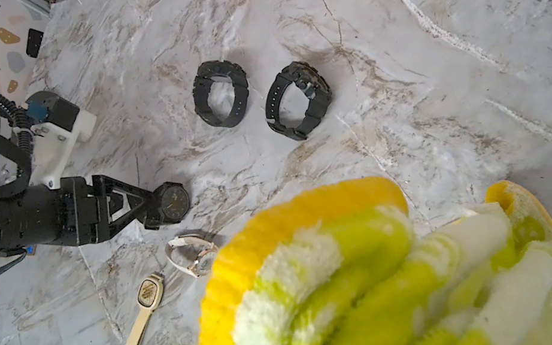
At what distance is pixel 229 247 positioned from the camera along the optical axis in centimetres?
10.0

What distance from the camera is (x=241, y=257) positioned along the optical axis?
0.095m

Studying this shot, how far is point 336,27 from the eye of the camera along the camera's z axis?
485mm

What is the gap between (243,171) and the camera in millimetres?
502

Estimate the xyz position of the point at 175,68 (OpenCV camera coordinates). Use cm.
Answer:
(-14.5, -14.5, 62.0)

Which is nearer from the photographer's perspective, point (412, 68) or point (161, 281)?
point (412, 68)

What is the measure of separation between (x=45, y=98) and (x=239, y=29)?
0.248 m

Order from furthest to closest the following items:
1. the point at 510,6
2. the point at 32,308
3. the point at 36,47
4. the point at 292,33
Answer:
the point at 36,47 → the point at 32,308 → the point at 292,33 → the point at 510,6

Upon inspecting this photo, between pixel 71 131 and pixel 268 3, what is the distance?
0.288 meters

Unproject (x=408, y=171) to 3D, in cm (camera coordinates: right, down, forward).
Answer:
(13.5, -0.2, 39.3)

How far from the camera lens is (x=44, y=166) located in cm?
46.0

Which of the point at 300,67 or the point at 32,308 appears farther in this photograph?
the point at 32,308

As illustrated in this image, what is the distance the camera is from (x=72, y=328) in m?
0.590

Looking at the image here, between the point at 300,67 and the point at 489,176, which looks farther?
the point at 300,67

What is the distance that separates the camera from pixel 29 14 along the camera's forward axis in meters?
0.894

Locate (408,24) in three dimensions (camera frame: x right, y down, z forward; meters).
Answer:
(0.151, -0.156, 0.433)

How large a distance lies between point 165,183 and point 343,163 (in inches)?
8.97

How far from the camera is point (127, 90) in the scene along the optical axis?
0.668 meters

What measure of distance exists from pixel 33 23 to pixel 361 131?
0.795 m

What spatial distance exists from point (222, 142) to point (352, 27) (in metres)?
0.213

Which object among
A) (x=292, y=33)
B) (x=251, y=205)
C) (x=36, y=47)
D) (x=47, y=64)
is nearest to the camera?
(x=251, y=205)

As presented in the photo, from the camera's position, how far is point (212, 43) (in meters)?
0.594

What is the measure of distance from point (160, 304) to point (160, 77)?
1.012 feet
